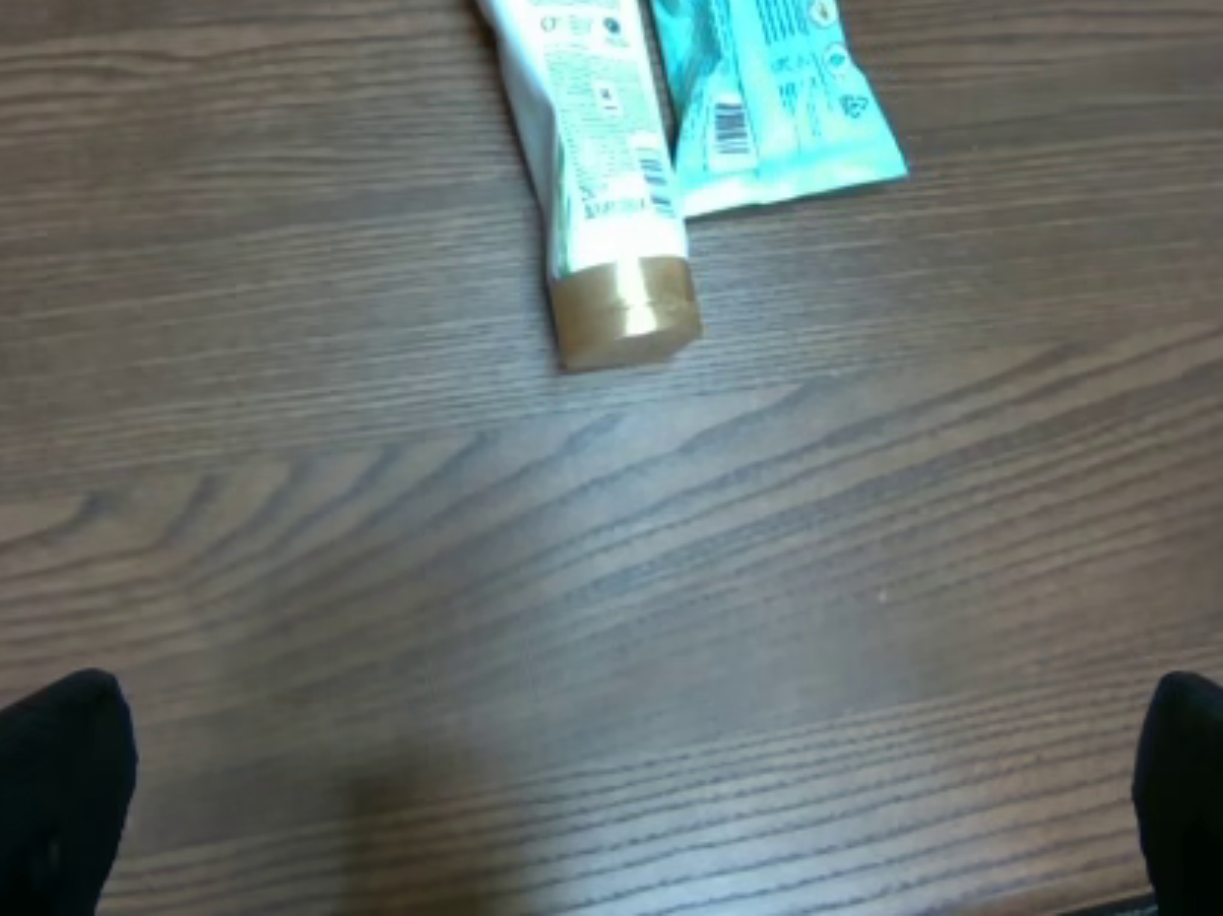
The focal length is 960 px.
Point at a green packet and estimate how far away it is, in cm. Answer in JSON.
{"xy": [787, 137], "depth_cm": 33.9}
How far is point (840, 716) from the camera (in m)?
0.348
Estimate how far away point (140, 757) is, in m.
0.321
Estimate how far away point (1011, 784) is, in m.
0.352
